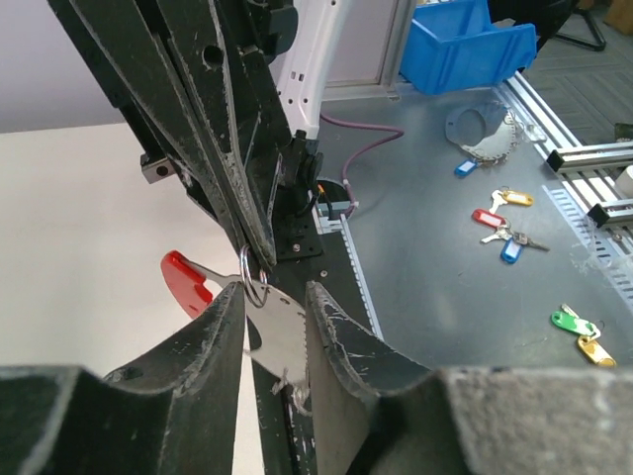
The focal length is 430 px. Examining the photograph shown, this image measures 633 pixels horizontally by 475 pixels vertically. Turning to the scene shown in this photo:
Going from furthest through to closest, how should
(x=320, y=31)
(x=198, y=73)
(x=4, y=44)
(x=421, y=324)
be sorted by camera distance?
(x=4, y=44) → (x=421, y=324) → (x=320, y=31) → (x=198, y=73)

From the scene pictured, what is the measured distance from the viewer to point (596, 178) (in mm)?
741

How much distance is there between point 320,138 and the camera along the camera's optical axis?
75.1 cm

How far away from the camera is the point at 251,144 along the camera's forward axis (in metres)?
0.189

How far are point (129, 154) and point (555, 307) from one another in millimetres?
676

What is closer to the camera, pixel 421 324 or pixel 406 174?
pixel 421 324

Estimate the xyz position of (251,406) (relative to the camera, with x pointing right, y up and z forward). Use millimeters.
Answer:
(-74, -189, 470)

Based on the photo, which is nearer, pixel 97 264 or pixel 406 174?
pixel 97 264

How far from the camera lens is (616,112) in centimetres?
224.0

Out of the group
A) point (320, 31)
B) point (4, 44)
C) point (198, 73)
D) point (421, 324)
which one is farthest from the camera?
point (4, 44)

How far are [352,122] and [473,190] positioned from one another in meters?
0.244

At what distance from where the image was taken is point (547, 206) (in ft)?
2.269

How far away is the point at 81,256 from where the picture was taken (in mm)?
565

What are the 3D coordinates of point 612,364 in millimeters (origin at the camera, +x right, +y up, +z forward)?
(350, -151, 535)

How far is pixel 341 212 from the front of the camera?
646 millimetres

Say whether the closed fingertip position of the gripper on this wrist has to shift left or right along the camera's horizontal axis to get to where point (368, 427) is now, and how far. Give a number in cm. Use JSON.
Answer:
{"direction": "right", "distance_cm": 2.1}

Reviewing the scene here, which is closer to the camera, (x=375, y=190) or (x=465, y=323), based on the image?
(x=465, y=323)

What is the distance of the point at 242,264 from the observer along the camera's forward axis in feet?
0.509

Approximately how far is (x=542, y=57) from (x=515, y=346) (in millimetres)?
2519

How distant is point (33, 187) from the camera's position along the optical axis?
24.87 inches

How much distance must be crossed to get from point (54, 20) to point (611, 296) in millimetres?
911

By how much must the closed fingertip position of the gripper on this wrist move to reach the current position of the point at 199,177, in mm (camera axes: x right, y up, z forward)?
(-29, 41, 8)

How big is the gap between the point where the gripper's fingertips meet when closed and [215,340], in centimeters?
5.9

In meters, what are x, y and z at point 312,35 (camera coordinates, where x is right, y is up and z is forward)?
(-0.006, 0.226, 0.476)

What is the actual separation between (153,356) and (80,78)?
0.804 meters

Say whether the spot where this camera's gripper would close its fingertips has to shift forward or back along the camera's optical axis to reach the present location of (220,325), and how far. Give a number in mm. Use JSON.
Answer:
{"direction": "back", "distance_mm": 48}

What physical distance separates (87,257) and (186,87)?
496mm
